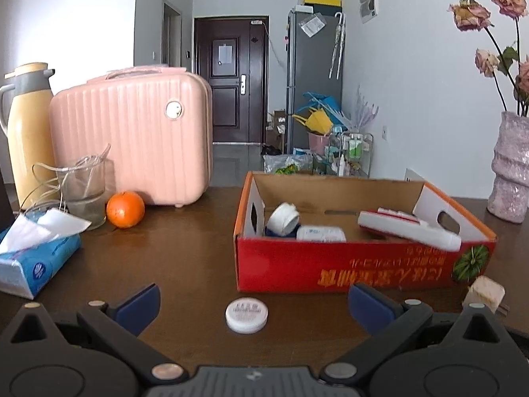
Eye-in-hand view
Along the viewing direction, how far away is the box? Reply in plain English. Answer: Depth: 296 millimetres.
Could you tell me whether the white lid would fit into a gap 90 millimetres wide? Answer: Yep.
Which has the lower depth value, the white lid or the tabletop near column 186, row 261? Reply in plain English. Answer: The white lid is the nearer one.
